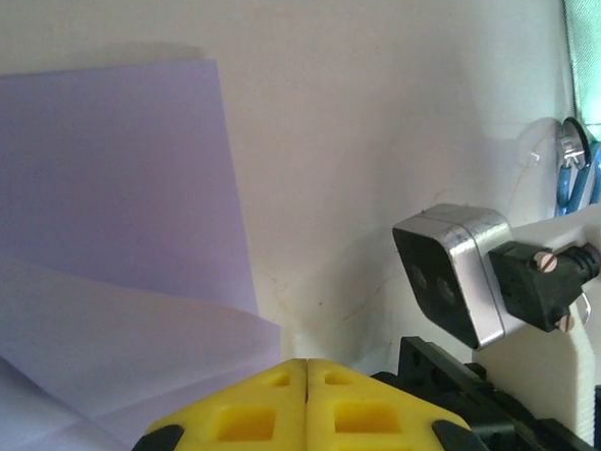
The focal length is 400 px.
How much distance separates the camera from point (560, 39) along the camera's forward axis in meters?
0.300

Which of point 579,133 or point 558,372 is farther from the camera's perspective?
point 579,133

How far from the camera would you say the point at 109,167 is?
91 millimetres

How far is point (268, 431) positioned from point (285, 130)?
0.282ft

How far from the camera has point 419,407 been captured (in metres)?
0.068

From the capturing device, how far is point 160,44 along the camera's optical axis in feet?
0.310

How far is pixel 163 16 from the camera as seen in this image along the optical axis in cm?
9.4

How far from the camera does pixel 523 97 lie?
10.46 inches

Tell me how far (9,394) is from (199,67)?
8.6cm

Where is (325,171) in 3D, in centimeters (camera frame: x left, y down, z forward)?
(-0.9, -1.9, 14.2)

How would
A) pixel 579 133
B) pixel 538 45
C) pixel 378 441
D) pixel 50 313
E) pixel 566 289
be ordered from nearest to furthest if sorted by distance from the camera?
pixel 378 441, pixel 50 313, pixel 566 289, pixel 538 45, pixel 579 133

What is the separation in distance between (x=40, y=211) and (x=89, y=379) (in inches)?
1.66

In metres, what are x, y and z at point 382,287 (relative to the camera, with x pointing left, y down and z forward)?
(-0.037, 0.028, 0.181)

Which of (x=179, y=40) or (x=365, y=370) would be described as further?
(x=365, y=370)

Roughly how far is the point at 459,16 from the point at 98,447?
220mm

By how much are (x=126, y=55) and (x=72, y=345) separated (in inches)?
2.65

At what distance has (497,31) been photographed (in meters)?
0.221

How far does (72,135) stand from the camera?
8.5cm

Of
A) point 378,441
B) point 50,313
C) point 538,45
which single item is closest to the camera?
point 378,441

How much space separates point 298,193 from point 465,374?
0.306 feet

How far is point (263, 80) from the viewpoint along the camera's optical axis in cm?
11.7

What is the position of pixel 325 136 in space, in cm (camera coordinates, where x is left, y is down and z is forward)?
(-0.9, -3.1, 13.9)
